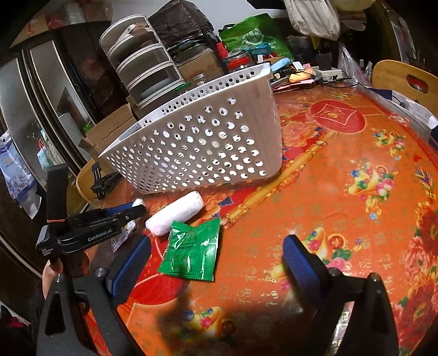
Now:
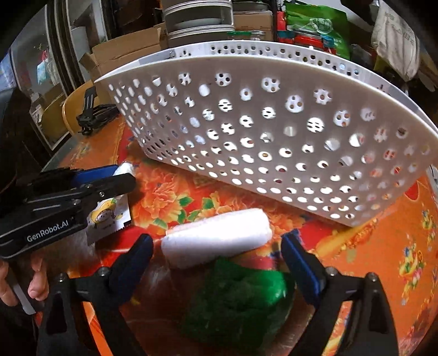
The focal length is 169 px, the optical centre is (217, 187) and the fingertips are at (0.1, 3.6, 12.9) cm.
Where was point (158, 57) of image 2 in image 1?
[130, 132]
